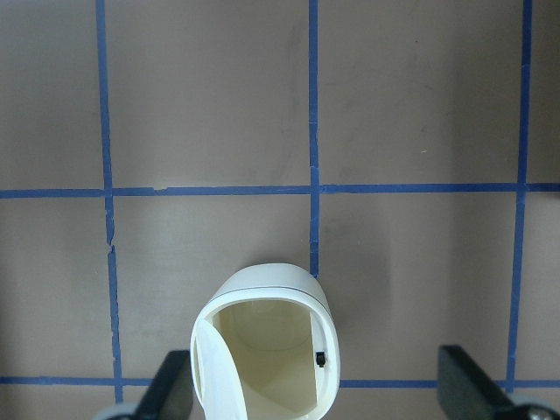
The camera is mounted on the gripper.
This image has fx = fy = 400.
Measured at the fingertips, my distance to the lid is 211 mm.
